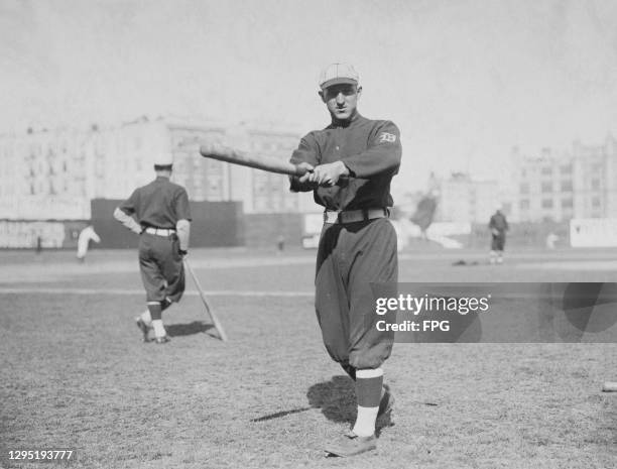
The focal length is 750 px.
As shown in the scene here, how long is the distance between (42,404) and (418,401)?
261 centimetres

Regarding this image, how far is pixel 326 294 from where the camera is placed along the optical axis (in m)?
4.25

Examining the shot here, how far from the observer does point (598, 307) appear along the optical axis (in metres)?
11.5

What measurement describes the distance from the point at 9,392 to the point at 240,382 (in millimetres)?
1734

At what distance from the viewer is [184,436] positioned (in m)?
4.31

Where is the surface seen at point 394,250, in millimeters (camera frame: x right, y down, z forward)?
(488, 91, 4227)

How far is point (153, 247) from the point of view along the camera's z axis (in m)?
8.09

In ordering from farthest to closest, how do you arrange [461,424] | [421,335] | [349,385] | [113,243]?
[113,243] > [421,335] > [349,385] > [461,424]

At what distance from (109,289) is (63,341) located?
7.85m

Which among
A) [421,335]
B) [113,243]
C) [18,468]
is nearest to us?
[18,468]

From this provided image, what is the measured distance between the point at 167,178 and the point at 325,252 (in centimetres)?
430

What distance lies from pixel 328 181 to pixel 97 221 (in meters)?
45.1

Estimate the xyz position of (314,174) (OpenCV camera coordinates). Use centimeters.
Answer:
(3, -29, 368)

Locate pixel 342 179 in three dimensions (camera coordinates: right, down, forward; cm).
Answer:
(17, -28, 381)

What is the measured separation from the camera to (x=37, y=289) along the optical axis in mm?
16141

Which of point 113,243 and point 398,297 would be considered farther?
point 113,243

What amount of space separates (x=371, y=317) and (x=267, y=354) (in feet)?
11.1

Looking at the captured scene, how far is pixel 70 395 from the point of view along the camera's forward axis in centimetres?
548

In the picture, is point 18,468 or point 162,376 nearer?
point 18,468

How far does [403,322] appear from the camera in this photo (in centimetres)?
483

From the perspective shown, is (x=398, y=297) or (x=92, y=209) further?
(x=92, y=209)

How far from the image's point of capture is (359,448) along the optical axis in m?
3.92

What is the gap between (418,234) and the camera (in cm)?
6028
